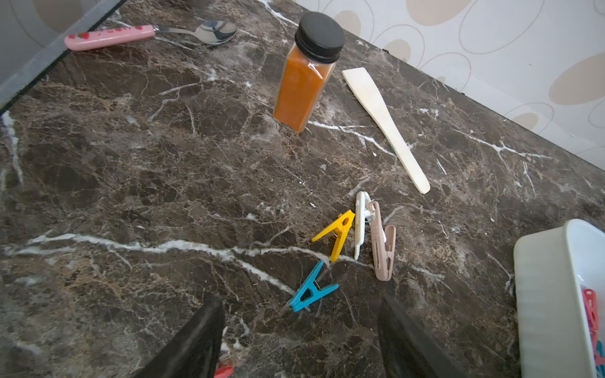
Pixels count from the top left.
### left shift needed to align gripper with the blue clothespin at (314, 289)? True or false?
false

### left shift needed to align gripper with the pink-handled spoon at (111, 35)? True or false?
true

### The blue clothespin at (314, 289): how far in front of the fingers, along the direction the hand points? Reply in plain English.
The blue clothespin at (314, 289) lies ahead of the gripper tips, along the gripper axis, by 0.076 m.

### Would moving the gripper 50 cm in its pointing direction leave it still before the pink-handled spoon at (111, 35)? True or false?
false

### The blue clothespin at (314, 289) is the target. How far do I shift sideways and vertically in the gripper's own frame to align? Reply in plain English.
To line the gripper up with the blue clothespin at (314, 289) in its own frame, it should move 0.014 m to the right and 0.083 m down.

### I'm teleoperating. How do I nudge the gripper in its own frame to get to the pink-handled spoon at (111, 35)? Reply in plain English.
Measured from the fingertips in the gripper frame, the pink-handled spoon at (111, 35) lies 0.200 m to the left, 0.122 m up and 0.207 m forward.

